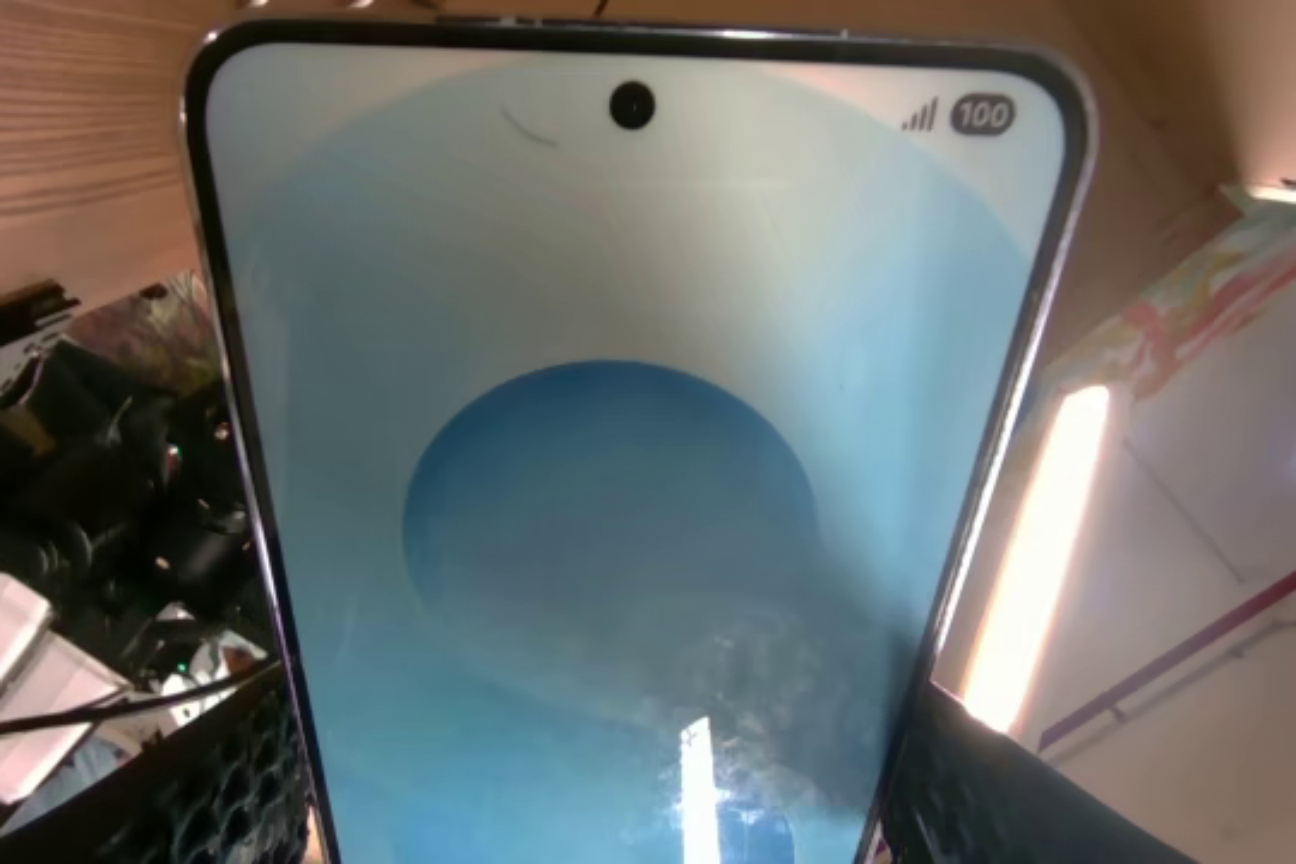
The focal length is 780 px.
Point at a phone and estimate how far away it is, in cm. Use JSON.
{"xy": [634, 265], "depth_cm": 6.6}
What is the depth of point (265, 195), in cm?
6.4
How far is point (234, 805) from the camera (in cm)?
7.6
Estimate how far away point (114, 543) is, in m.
0.434
